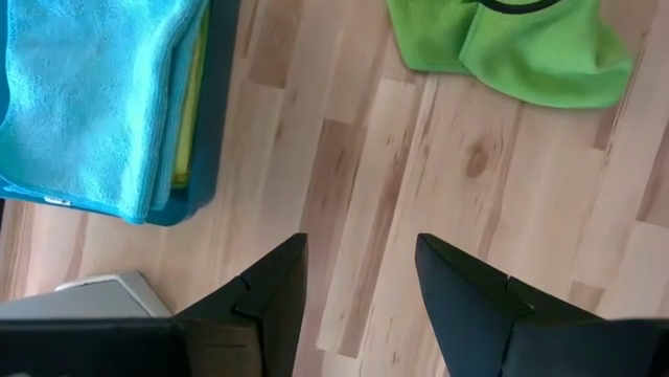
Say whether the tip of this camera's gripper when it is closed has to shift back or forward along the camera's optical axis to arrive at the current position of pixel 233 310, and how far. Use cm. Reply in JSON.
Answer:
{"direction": "back", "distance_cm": 5.0}

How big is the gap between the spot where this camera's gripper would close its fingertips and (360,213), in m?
0.225

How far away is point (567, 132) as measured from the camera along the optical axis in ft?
1.024

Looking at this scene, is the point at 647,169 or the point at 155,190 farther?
the point at 647,169

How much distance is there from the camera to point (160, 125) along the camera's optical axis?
0.239m

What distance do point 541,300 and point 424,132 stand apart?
0.274 m

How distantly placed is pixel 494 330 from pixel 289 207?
28.6 centimetres

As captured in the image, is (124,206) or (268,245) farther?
(268,245)

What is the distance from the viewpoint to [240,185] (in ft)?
1.120

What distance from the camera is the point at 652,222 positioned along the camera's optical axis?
312 mm

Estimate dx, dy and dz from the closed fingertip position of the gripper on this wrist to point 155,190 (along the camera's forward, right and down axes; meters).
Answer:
(0.136, -0.143, -0.020)

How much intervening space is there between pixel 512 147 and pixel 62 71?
38.8cm

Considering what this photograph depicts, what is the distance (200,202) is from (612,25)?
40.6cm

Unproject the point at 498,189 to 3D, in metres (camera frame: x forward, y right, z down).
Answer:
(0.321, 0.154, -0.002)

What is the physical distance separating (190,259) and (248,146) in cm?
13.3

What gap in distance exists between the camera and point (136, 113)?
0.800ft

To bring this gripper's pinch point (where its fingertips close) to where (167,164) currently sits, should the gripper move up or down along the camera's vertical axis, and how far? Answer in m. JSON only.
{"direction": "up", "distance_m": 0.039}

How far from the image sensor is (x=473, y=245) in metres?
0.328

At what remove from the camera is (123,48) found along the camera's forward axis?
25.4 cm

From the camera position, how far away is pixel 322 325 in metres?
0.347

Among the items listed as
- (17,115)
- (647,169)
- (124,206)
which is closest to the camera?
(124,206)

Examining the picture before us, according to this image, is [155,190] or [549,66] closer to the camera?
[155,190]

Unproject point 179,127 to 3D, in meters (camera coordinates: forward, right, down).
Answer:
(0.252, -0.118, -0.048)

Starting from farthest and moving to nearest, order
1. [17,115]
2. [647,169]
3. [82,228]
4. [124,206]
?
[82,228] > [647,169] > [17,115] > [124,206]

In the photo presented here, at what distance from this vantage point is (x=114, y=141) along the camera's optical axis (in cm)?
25.3

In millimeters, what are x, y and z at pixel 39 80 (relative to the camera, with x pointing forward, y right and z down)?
(262, -233, -87)

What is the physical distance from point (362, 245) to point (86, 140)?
0.819 feet
